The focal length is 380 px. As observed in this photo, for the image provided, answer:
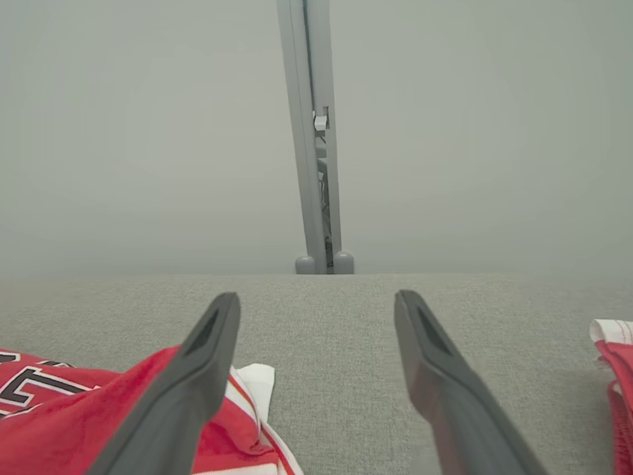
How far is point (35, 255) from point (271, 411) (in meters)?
0.80

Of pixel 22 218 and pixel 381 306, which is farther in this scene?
pixel 22 218

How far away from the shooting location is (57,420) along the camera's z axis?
0.627 feet

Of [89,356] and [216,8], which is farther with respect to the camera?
[216,8]

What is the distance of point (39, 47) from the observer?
2.079 ft

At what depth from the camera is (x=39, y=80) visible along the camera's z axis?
0.66m

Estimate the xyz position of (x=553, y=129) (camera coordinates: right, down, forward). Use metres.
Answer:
(0.356, -0.161, 0.590)

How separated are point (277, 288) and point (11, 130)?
0.64 meters

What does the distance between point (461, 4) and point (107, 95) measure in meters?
0.56

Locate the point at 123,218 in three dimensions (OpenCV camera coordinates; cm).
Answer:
(-37.3, -3.7, 74.3)

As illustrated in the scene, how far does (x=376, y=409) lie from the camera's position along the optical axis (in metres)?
0.25

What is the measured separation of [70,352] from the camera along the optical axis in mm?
322

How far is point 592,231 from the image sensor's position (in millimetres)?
642

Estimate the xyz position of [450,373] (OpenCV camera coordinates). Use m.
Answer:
(0.028, 0.028, 0.077)

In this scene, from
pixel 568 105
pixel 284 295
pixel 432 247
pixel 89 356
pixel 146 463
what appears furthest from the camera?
pixel 432 247

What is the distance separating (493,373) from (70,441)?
26.7 centimetres

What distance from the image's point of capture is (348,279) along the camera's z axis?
16.39 inches

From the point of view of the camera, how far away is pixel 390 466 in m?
0.21

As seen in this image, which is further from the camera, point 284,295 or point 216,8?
point 216,8

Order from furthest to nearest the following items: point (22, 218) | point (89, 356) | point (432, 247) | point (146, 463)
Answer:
point (22, 218) > point (432, 247) > point (89, 356) > point (146, 463)

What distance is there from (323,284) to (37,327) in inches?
11.39

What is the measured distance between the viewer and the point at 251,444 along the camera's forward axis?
197 millimetres

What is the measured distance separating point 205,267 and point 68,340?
16.48 inches
